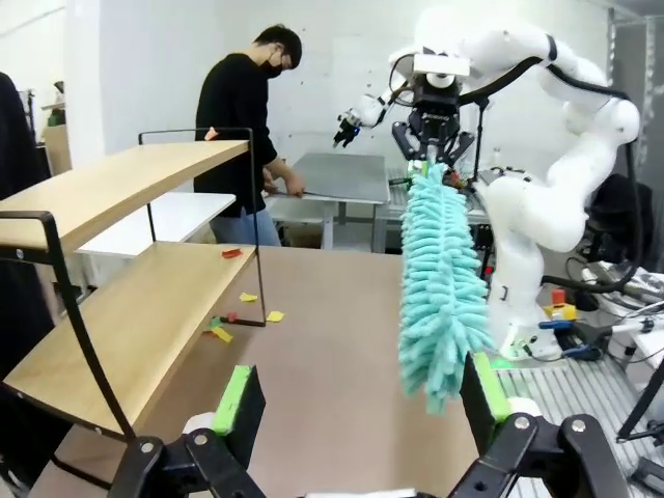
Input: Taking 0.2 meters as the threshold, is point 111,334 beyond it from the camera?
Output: Yes.
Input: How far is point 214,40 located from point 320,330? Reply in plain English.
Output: Estimated: 2.96 meters.
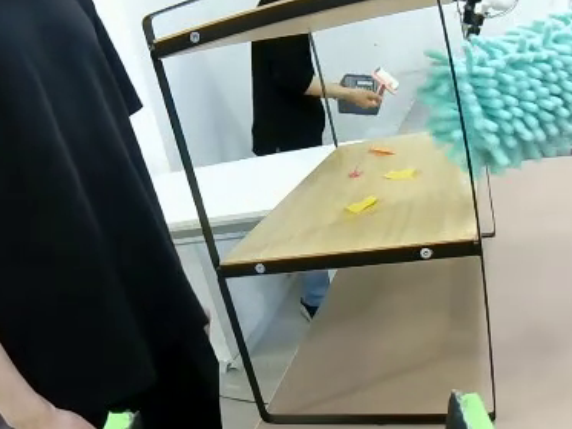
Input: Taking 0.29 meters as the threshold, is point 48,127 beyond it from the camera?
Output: Yes.
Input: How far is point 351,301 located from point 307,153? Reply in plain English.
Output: Estimated: 1.01 meters.
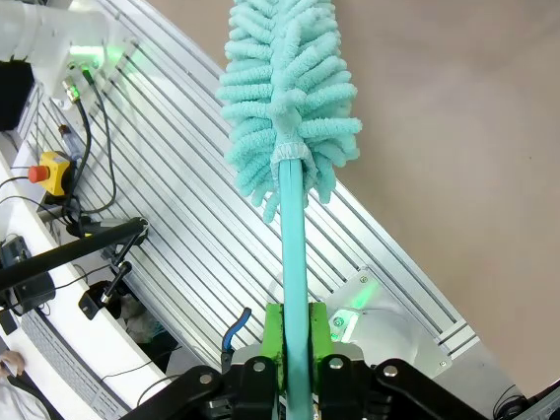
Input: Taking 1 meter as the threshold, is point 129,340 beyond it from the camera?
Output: No.
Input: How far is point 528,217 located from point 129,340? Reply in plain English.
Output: Estimated: 0.68 meters.
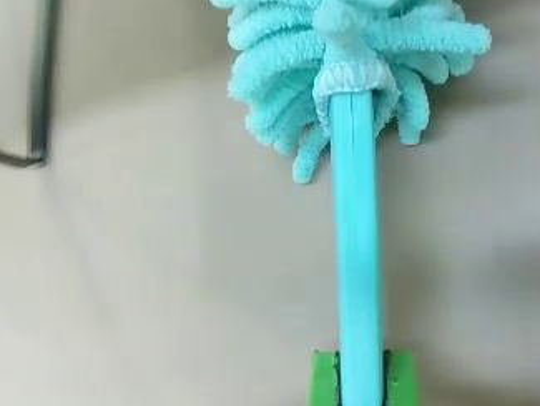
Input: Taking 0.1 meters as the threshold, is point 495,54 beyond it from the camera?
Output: Yes.
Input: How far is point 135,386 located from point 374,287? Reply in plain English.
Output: Estimated: 0.14 meters.
